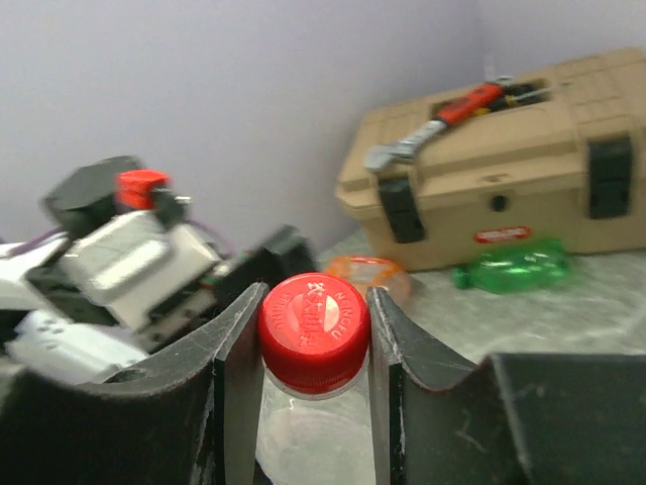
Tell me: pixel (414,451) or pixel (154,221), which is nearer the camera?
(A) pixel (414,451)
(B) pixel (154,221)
A
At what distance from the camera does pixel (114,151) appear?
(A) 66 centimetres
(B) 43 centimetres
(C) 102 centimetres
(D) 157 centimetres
A
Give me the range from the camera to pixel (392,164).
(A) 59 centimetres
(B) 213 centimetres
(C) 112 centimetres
A
